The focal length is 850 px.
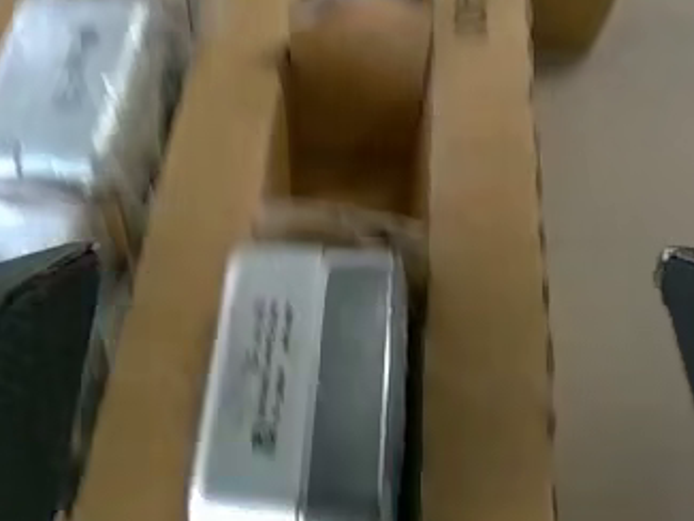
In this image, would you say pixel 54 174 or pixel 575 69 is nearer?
pixel 54 174

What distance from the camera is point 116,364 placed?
11.6 cm

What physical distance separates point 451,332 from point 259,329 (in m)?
0.028

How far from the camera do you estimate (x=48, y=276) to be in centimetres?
8.5

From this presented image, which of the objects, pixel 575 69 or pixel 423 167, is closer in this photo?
pixel 423 167

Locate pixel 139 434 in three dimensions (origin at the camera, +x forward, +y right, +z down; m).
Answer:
(0.110, -0.027, 0.023)

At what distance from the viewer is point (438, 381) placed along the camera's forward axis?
0.113 m

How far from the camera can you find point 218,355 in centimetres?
10.2

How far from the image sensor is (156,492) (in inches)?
4.15

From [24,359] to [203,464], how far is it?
0.026 metres

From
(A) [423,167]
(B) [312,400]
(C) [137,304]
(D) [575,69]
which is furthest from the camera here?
(D) [575,69]

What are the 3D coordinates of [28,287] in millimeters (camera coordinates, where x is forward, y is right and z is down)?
(80, -31, 3)

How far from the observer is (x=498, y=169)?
5.25 inches

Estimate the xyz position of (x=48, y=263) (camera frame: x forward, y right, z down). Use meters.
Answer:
(0.088, -0.032, 0.000)

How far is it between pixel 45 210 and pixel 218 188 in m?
0.027

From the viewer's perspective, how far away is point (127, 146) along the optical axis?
0.127m

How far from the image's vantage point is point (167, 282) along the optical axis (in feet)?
0.403

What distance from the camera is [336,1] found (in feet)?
0.481

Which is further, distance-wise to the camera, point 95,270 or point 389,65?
point 389,65

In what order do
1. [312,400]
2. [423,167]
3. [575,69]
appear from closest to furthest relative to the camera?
[312,400] → [423,167] → [575,69]

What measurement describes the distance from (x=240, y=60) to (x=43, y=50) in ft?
0.111

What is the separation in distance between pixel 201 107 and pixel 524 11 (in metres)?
0.062

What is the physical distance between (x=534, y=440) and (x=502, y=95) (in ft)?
0.200
